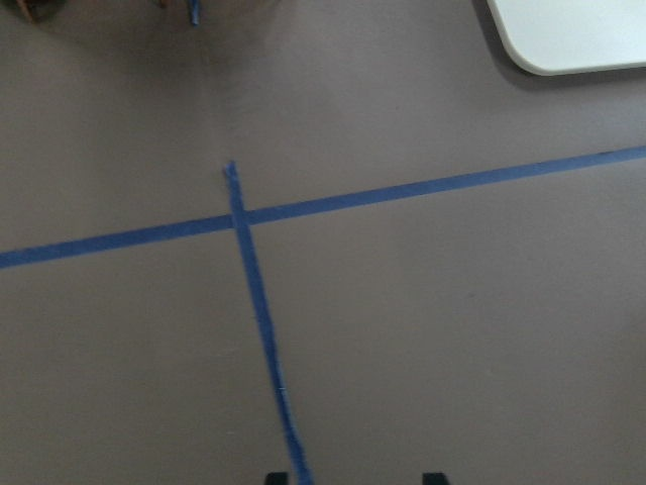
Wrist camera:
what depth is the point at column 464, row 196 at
~346 millimetres.
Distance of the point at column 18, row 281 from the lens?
~276 millimetres.
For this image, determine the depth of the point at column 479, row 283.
~331 millimetres.
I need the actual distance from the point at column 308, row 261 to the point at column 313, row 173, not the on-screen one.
~63 millimetres.
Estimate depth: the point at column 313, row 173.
~327 millimetres.
